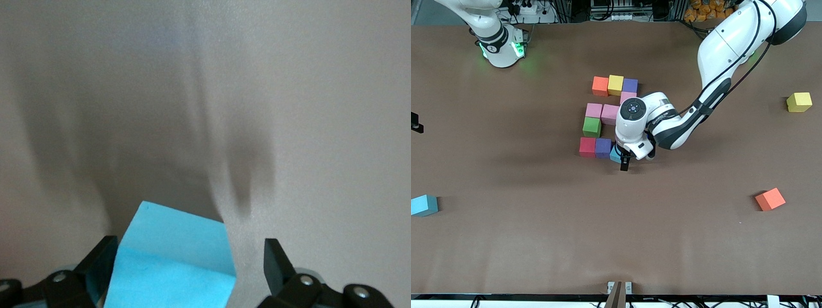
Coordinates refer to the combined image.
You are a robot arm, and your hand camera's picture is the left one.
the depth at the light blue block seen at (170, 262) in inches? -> 4.6 inches
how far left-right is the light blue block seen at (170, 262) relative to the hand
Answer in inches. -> left: 0.3 inches
